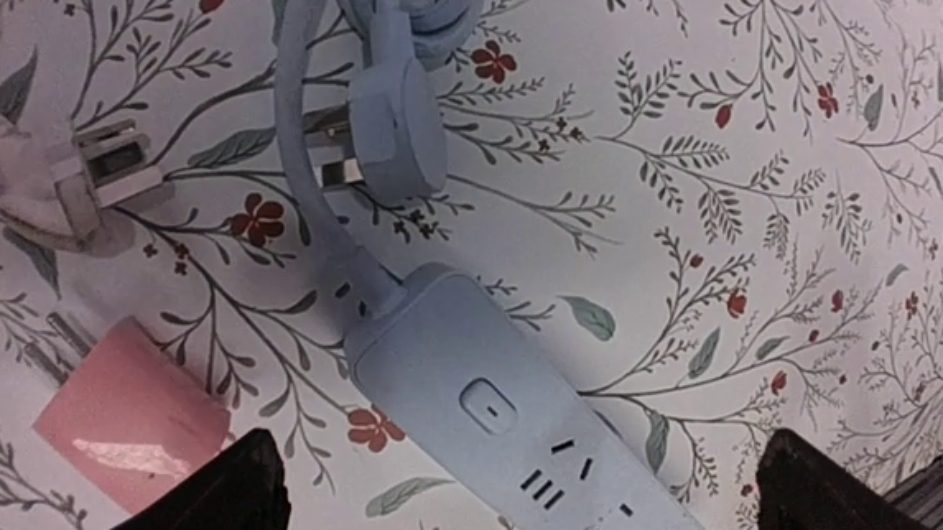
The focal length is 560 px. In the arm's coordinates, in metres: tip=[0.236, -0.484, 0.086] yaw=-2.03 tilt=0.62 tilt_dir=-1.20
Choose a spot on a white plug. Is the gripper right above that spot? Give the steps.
White plug: pixel (56, 190)
Where the gripper would land: (432, 382)
Offset right in the image: about -0.093 m
Offset up in the image: about 0.051 m
Image right, in the arm's axes = (cos(yaw), sin(yaw)) = (cos(-2.03), sin(-2.03)) = (-0.443, -0.896)
Image up, in the arm's axes = (-sin(yaw), cos(yaw)) = (0.896, -0.443)
Move = offset right * image right + offset up * image up = -0.093 * (-0.443, -0.896) + 0.051 * (0.896, -0.443) = (0.087, 0.061) m
Goal = tip + move = (0.236, -0.484) + (0.087, 0.061) = (0.323, -0.423) m
Length of the move = sqrt(0.087^2 + 0.061^2) = 0.106 m
Lined up (within 0.02 m)? 0.106 >= 0.02, so no
